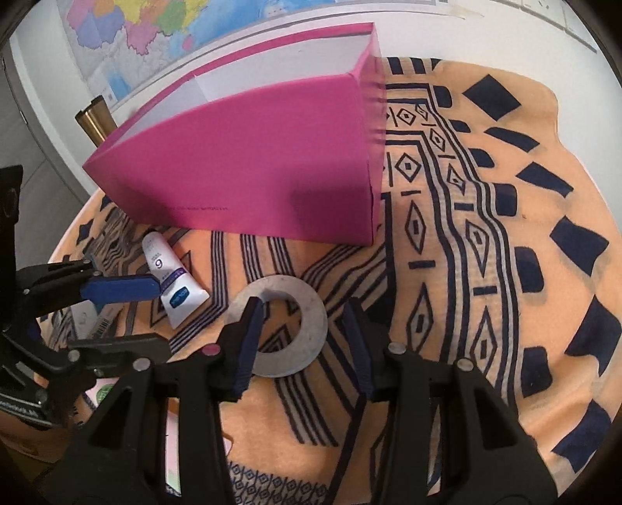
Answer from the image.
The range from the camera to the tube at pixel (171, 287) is 153 millimetres.
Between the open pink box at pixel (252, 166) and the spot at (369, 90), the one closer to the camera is the spot at (369, 90).
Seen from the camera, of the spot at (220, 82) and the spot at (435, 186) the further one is the spot at (220, 82).
